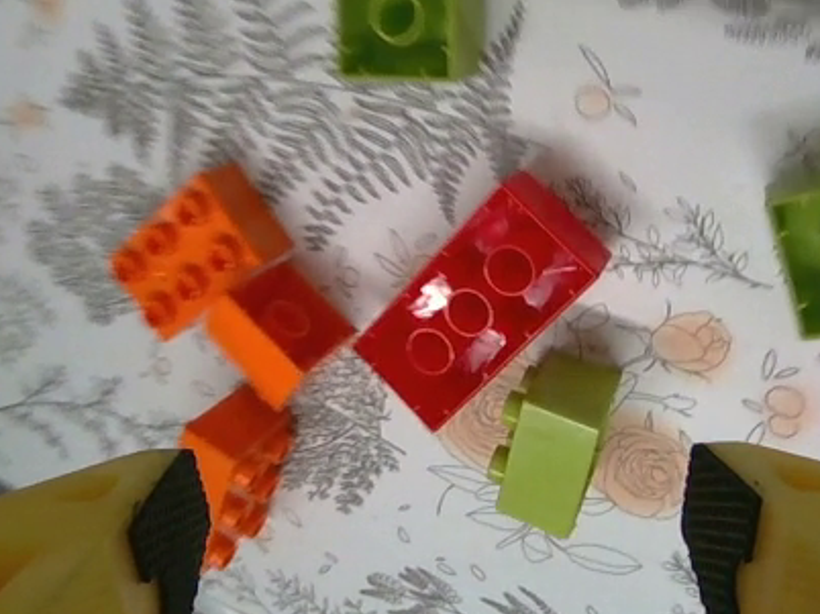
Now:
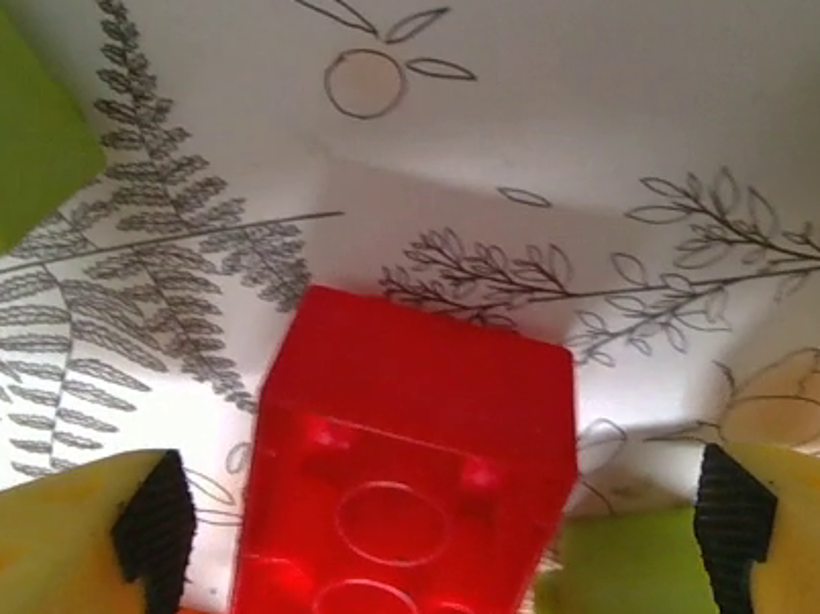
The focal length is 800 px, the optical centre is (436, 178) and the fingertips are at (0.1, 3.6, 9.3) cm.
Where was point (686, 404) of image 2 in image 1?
[643, 315]
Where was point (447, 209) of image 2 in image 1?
[593, 170]
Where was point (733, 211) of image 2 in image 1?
[707, 230]
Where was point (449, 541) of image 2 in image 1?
[526, 291]
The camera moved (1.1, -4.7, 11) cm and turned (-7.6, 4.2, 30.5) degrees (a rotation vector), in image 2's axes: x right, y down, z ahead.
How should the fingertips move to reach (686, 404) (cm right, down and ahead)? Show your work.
In image 1: (643, 315)
Lens distortion: small
Corrected for the turn = (643, 315) rotated by (7.6, -4.2, -30.5) degrees = (596, 105)
Parallax in y = 105 − 404 = -299 px
Pixels from centre = 105 − 178 = -73 px
Depth = (focal length × move down − pixels from centre × move ahead) ÷ parallax = (800 × (-4.7) − (-73) × 11) ÷ (-299) = (-3760 − (-803)) ÷ (-299) = -2957 ÷ (-299) = 9.9 cm
Right of the camera = (x − centre x) × depth ÷ focal length = (686 − 436) × 9.9 ÷ 800 = 3.1 cm
Down from the camera = (y − centre y) × depth ÷ focal length = (404 − 178) × 9.9 ÷ 800 = 2.8 cm
Offset = (right, down, depth) − fingertips = (3.1, 2.8, 9.9) − (0.1, 3.6, 9.3) = (3.0, -0.8, 0.6) cm
Between the fingers? maybe
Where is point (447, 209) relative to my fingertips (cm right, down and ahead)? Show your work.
In image 1: (593, 170)
Lens distortion: small
Corrected for the turn = (593, 170) rotated by (7.6, -4.2, -30.5) degrees = (484, 4)
Parallax in y = 4 − 209 = -205 px
Pixels from centre = 4 − 178 = -174 px
Depth = (focal length × move down − pixels from centre × move ahead) ÷ parallax = (800 × (-4.7) − (-174) × 11) ÷ (-205) = (-3760 − (-1914)) ÷ (-205) = -1846 ÷ (-205) = 9.0 cm
Right of the camera = (x − centre x) × depth ÷ focal length = (447 − 436) × 9.0 ÷ 800 = 0.1 cm
Down from the camera = (y − centre y) × depth ÷ focal length = (209 − 178) × 9.0 ÷ 800 = 0.3 cm
Offset = (right, down, depth) − fingertips = (0.1, 0.3, 9.0) − (0.1, 3.6, 9.3) = (0.0, -3.3, -0.3) cm
Between the fingers? no
